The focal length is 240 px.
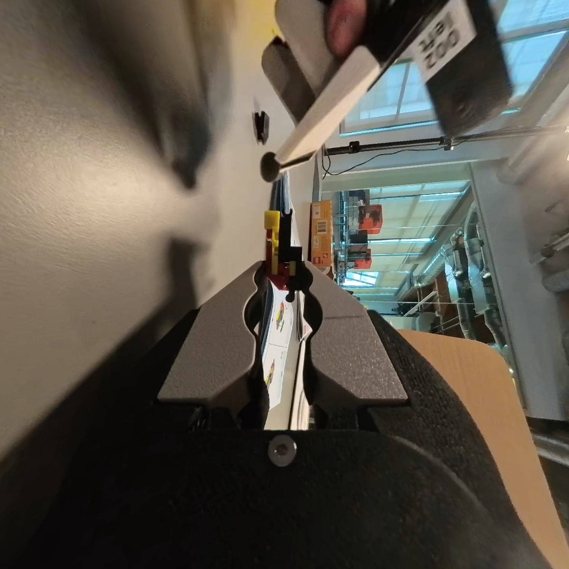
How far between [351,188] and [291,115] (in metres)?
3.79

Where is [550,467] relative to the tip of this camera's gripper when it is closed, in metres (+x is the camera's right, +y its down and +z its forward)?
(2.647, 1.835, 2.222)

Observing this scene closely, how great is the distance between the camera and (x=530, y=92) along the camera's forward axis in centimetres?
262.3

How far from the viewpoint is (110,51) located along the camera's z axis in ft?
0.26

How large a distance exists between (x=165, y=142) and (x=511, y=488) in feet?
1.90

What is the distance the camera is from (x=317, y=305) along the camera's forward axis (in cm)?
9.8

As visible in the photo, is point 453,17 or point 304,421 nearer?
point 453,17

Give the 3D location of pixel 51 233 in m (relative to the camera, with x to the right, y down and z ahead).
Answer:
(-0.062, -0.014, 0.063)

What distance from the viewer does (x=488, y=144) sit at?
2.90m

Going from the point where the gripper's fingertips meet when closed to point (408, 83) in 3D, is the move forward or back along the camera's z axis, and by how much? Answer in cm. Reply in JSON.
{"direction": "forward", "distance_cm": 251.4}

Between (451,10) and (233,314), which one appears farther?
(451,10)

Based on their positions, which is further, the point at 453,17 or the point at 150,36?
the point at 453,17

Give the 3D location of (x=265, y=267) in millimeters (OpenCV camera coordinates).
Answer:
(-10, -9, 127)

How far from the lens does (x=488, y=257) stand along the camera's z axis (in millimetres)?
2737

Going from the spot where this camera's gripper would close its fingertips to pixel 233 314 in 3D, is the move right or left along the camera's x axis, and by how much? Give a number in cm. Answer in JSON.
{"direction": "left", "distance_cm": 1.9}

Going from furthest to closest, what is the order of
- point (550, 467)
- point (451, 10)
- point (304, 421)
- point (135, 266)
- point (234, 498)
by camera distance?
point (550, 467) > point (304, 421) > point (451, 10) > point (135, 266) > point (234, 498)

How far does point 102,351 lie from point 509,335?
3.27 metres

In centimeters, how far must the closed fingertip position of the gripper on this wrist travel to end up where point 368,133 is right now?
382.6

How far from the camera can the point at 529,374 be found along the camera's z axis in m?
2.21

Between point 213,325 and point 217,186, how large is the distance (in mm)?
95

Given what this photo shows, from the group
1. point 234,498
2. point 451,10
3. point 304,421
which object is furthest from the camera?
point 304,421

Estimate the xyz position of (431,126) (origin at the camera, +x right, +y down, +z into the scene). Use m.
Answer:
(1.870, -2.009, 3.040)

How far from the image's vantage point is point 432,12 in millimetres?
118

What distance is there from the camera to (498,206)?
9.242ft

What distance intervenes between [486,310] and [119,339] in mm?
4162

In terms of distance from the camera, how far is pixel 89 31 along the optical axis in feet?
0.24

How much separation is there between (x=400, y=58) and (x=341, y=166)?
3.848 feet
